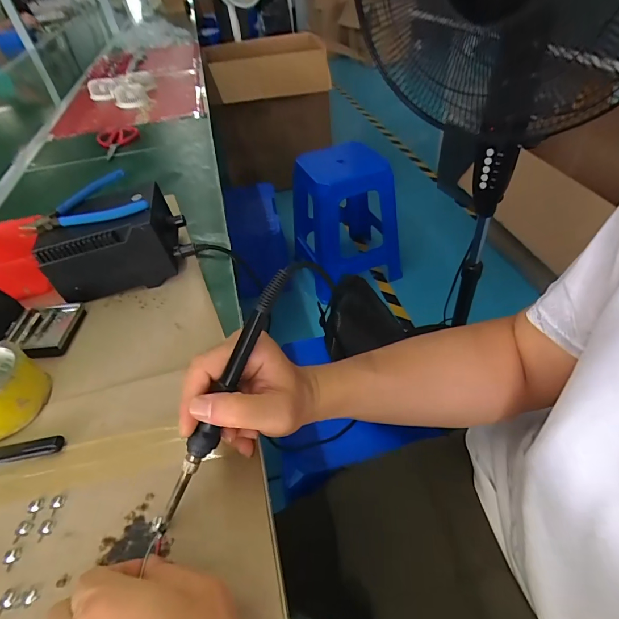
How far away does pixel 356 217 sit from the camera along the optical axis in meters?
1.76

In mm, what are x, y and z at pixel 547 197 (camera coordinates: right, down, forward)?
(775, -364, 1245)

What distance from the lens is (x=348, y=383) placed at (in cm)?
33.4

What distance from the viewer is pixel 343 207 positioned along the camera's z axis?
1.74 m

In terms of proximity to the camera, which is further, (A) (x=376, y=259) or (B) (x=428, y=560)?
(A) (x=376, y=259)

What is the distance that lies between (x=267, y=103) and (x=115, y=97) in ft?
2.72

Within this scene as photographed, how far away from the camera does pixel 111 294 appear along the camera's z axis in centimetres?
47.6

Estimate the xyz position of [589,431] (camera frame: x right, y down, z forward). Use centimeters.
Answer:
(18.5, 8.1, 25.3)

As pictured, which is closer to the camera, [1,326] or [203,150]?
[1,326]

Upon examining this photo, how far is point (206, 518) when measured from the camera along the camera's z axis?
0.29 meters

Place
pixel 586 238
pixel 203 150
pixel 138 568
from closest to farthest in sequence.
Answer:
pixel 138 568 < pixel 203 150 < pixel 586 238

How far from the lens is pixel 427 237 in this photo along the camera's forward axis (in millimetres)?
1623

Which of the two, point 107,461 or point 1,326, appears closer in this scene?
point 107,461

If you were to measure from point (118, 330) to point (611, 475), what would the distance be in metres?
0.46

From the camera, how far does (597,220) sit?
126.5cm

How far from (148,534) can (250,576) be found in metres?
0.08

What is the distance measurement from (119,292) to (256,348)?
0.28m

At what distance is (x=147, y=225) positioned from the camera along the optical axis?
1.408ft

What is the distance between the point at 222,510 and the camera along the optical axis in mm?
293

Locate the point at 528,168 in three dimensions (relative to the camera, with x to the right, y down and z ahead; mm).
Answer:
(679, -435, 1181)

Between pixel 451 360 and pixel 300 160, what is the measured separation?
116.2 centimetres

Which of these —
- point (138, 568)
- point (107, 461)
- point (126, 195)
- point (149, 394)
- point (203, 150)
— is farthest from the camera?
point (203, 150)

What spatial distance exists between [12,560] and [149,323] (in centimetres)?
23.5
